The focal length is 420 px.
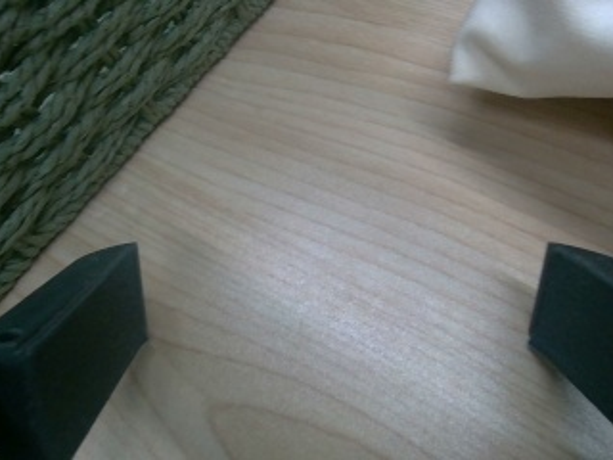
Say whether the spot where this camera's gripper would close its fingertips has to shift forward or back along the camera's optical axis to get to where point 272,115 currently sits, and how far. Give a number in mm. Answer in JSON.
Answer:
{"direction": "forward", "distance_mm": 19}

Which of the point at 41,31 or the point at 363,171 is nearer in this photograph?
the point at 41,31

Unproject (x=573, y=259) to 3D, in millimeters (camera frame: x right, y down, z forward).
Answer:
(47, 5, 74)

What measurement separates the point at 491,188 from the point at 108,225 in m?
0.108

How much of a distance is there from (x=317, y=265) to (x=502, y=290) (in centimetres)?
4.6

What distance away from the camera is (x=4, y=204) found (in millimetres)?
97

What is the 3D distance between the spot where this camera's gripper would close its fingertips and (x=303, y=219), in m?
0.012

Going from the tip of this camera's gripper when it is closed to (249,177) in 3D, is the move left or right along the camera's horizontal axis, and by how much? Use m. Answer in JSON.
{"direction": "left", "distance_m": 0.024}

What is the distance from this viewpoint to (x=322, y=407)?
95 mm

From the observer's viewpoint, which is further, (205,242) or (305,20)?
(305,20)

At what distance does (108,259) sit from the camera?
3.03 inches

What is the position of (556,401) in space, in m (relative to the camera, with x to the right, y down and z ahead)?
(0.055, 0.038, 0.092)

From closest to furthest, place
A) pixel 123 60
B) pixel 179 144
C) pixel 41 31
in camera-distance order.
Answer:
pixel 41 31 → pixel 123 60 → pixel 179 144

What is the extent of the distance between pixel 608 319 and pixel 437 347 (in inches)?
1.50

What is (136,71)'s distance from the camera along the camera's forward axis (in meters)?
0.112

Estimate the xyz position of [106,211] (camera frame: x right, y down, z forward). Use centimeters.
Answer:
(-5.9, -0.5, 12.1)

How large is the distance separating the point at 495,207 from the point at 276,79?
0.079 metres

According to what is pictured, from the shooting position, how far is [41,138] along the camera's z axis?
0.097m

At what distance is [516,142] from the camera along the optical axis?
12.1 centimetres

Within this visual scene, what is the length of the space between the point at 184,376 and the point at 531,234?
0.310 ft

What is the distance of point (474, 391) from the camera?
9.4cm

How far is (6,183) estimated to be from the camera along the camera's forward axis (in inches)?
3.73

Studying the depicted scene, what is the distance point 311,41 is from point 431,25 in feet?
0.138

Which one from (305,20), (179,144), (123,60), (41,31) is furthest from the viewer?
(305,20)

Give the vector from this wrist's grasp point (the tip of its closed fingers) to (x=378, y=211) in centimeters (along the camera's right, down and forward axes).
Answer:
(1.3, -1.1, 0.2)

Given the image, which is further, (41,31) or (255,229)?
(255,229)

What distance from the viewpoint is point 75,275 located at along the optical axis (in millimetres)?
72
